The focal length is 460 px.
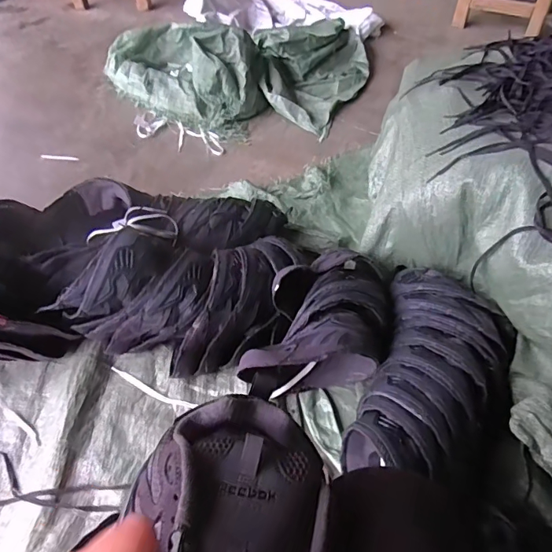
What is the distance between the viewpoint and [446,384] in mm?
644

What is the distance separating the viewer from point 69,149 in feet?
4.228

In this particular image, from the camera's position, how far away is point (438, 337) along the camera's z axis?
71.4cm

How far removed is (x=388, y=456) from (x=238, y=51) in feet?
3.654

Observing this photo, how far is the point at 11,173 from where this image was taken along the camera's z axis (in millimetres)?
1249

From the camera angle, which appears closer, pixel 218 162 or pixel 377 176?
pixel 377 176

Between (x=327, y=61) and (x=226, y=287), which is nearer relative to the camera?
(x=226, y=287)

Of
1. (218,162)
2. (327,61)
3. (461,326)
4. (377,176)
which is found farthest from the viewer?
(327,61)

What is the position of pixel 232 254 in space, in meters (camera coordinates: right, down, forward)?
(-0.074, -0.037, 0.787)

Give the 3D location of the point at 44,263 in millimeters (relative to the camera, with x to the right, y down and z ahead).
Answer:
(-421, -22, 843)

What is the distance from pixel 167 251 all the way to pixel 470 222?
487 mm

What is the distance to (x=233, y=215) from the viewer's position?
87.5cm

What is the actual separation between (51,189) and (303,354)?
2.949 ft

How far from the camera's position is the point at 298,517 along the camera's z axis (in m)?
0.273

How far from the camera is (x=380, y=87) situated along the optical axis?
1.405 meters

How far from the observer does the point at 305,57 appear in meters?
1.433

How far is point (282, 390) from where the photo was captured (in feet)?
2.487

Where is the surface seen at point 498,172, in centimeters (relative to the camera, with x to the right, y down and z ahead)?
(32.9, -15.2, 68.4)

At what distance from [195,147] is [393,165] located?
0.646 m

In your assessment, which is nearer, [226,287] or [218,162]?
[226,287]

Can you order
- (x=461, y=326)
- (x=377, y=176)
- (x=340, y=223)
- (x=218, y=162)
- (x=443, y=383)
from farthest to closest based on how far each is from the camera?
1. (x=218, y=162)
2. (x=340, y=223)
3. (x=377, y=176)
4. (x=461, y=326)
5. (x=443, y=383)

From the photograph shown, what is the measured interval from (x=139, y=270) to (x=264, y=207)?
0.982ft

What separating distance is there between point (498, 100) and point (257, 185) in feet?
1.811
